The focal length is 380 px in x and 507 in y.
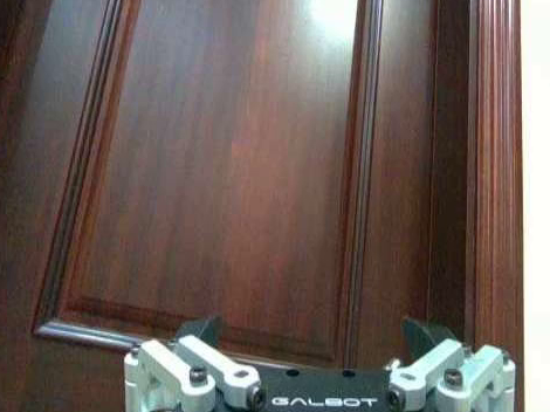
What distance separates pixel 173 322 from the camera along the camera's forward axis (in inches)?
21.17

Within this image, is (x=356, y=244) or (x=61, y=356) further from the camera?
(x=356, y=244)

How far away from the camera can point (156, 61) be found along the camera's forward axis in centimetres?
60.4

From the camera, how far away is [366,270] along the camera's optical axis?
0.595 metres

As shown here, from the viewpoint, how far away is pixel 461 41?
60.9 cm

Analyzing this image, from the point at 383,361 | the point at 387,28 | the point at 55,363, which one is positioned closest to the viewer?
the point at 55,363

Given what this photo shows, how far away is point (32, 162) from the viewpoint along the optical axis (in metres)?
0.546

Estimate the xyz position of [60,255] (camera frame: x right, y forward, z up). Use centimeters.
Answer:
(-28.8, 52.9, -5.0)

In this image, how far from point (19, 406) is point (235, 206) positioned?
33.2 cm

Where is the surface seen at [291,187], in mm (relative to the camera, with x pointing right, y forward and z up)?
(29, 602, 21)

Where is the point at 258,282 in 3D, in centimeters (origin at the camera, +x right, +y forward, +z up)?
(-2.3, 56.8, -8.5)

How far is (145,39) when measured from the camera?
607 mm

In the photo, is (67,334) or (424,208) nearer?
(67,334)

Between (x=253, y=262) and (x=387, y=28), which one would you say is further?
(x=387, y=28)

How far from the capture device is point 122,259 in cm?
54.5

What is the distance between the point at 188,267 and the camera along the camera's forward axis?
557mm

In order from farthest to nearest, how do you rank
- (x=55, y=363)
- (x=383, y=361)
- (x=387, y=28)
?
(x=387, y=28) > (x=383, y=361) > (x=55, y=363)

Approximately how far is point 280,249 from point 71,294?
0.288 m

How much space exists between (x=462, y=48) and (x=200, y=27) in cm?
42.9

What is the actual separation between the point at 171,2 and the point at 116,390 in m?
0.444

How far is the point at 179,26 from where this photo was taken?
2.033ft

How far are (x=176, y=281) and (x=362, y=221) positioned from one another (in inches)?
11.53

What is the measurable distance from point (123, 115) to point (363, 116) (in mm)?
382
